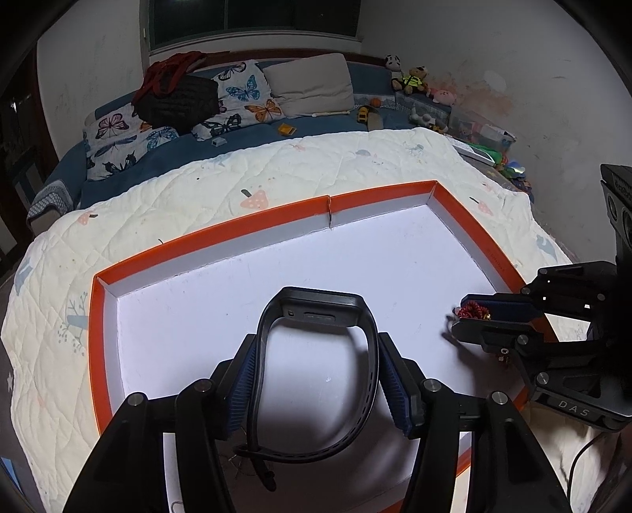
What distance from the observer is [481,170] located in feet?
1.13

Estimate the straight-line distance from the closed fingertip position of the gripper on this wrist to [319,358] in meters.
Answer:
0.01

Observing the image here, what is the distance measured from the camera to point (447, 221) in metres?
0.20

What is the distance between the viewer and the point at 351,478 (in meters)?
0.09

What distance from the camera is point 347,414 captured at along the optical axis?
0.377 feet

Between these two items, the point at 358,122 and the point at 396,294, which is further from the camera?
the point at 358,122

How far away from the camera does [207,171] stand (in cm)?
23.1

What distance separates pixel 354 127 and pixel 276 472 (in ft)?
5.02

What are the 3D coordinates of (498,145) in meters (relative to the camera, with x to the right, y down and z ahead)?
(1.133, -0.802, 1.025)

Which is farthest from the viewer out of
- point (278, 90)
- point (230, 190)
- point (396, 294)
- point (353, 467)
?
point (278, 90)

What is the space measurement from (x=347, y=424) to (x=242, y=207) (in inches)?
7.22

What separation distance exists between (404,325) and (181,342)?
5.58 inches

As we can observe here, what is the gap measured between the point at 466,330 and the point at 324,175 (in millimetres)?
199

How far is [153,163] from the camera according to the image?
0.86 metres

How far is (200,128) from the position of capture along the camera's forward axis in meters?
1.02

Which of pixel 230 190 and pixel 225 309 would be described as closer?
pixel 225 309

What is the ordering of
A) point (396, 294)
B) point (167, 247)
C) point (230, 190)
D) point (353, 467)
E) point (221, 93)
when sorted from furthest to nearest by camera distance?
point (221, 93) > point (230, 190) > point (396, 294) > point (167, 247) > point (353, 467)

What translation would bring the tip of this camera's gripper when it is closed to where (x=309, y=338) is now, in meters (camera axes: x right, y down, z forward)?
(-0.004, 0.003, 0.008)

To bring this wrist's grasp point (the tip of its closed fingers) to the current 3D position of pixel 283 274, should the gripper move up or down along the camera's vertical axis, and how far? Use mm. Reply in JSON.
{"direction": "up", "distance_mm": 34}

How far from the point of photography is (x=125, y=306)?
135 millimetres

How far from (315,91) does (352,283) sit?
5.394 feet

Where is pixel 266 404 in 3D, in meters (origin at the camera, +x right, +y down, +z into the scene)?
(-0.027, 0.070, 0.115)

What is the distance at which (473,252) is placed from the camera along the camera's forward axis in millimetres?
182

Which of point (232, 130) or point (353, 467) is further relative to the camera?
point (232, 130)

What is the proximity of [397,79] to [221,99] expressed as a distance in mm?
1479

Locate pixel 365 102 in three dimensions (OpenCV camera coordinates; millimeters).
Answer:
(405, -1403, 1585)

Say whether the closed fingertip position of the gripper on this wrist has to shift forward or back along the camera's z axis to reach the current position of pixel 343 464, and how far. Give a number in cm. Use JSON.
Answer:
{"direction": "back", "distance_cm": 3.2}
